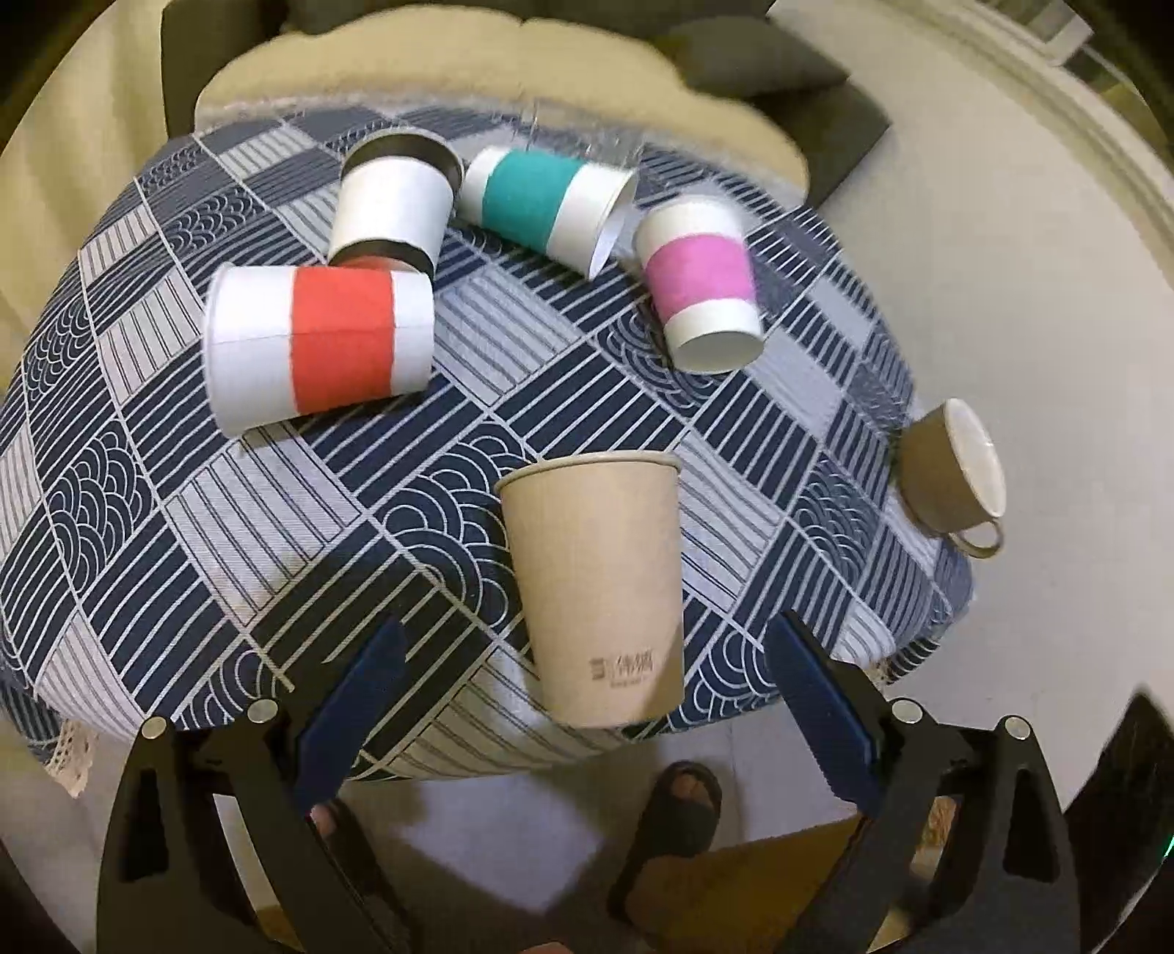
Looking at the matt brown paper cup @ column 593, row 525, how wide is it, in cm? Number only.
5.4
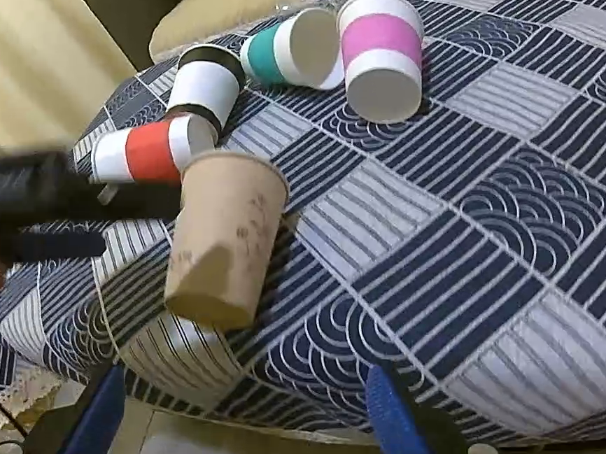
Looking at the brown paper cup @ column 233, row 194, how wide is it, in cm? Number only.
5.6
